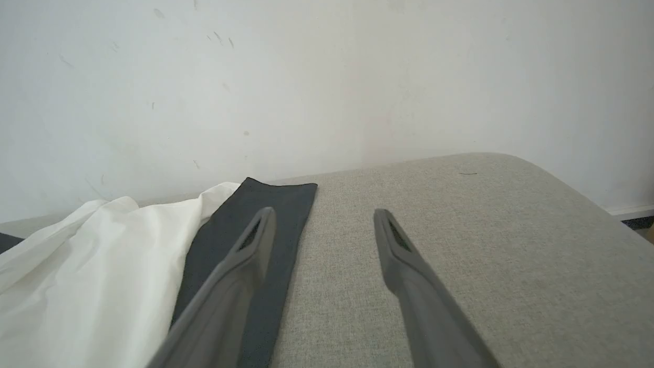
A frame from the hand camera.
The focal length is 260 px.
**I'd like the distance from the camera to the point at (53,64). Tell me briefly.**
From the lens, the point at (53,64) is about 414 millimetres away.

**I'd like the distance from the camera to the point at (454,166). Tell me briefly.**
From the lens, the point at (454,166) is about 359 millimetres away.

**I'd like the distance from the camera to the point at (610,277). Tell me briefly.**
From the lens, the point at (610,277) is about 189 millimetres away.

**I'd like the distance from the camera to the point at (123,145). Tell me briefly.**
From the lens, the point at (123,145) is about 503 millimetres away.

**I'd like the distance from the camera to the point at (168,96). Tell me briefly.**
From the lens, the point at (168,96) is about 449 millimetres away.

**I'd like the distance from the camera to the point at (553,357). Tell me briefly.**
From the lens, the point at (553,357) is about 148 millimetres away.

